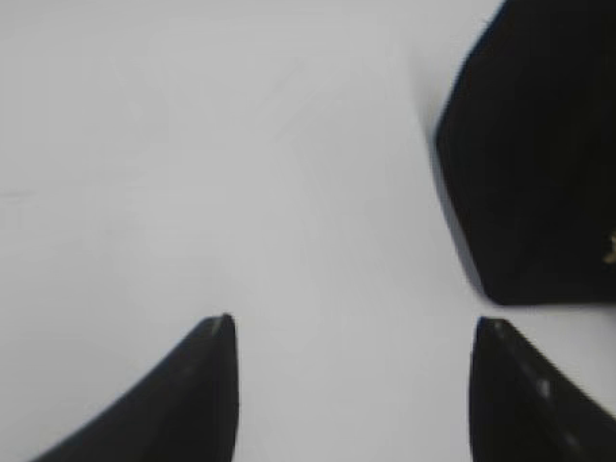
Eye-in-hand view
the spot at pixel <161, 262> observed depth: 13.3 in
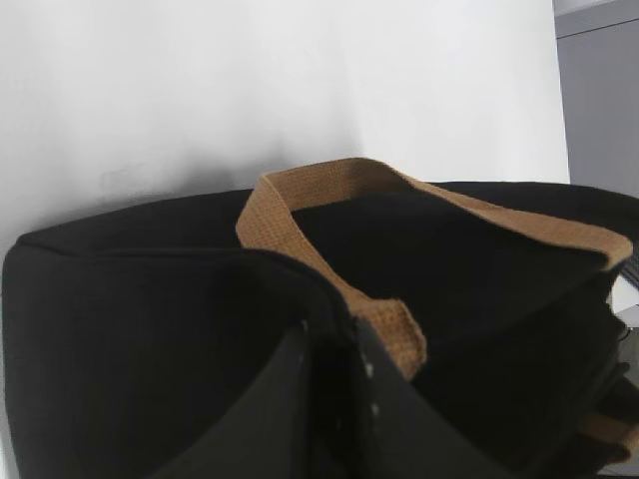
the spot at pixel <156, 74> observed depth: 10.6 in
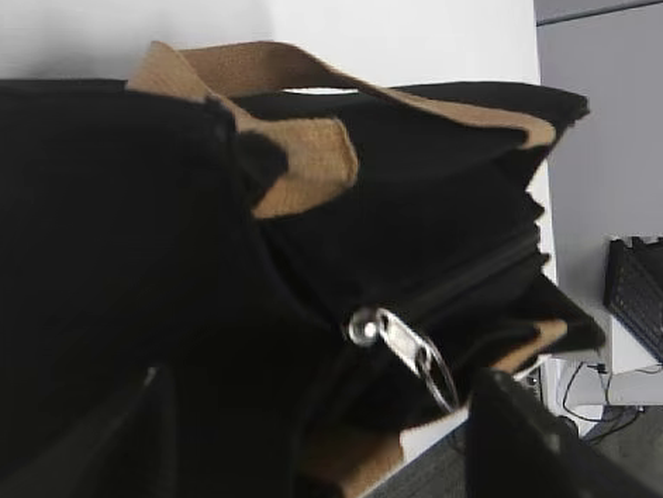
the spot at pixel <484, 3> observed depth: 25.6 in
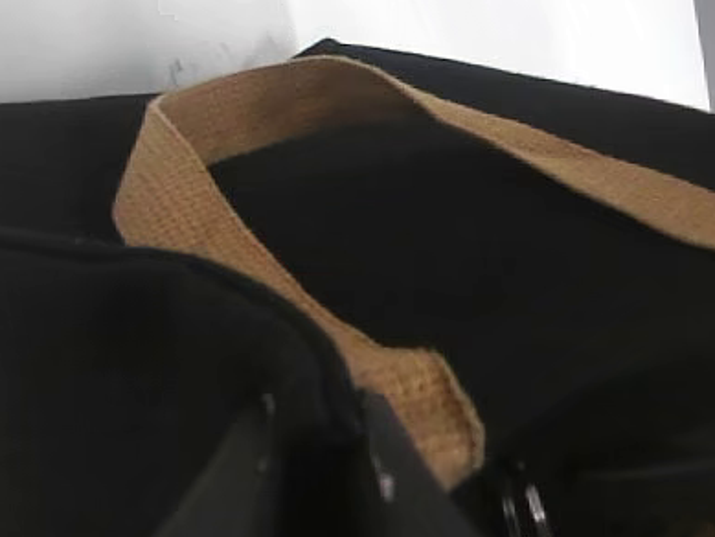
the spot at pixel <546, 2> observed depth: 22.2 in
